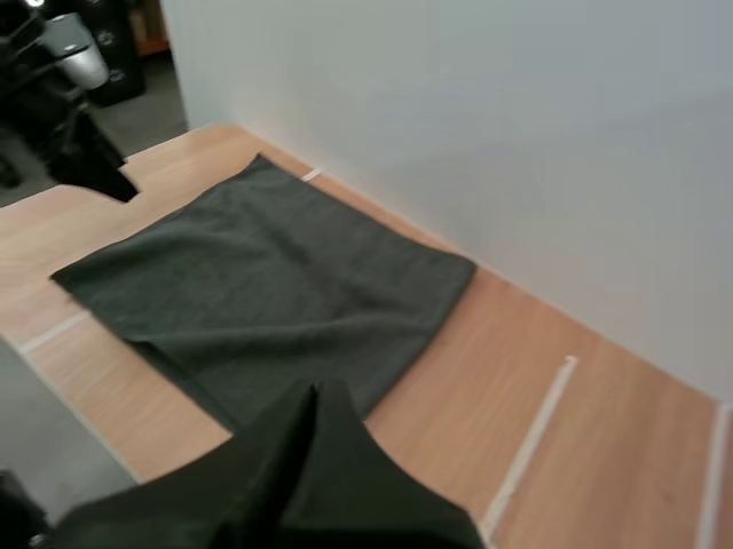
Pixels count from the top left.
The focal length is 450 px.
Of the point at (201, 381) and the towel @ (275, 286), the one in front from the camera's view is the point at (201, 381).
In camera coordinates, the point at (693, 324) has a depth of 0.469 meters.
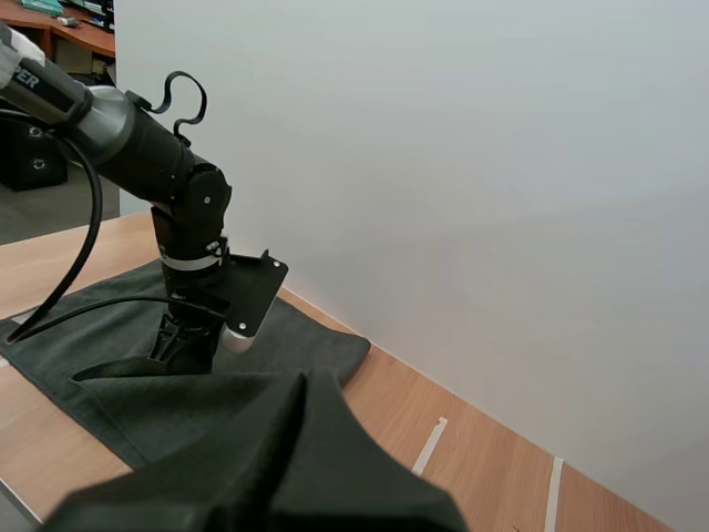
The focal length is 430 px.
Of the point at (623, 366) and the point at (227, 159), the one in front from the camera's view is the point at (623, 366).
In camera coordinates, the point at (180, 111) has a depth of 0.734 meters.
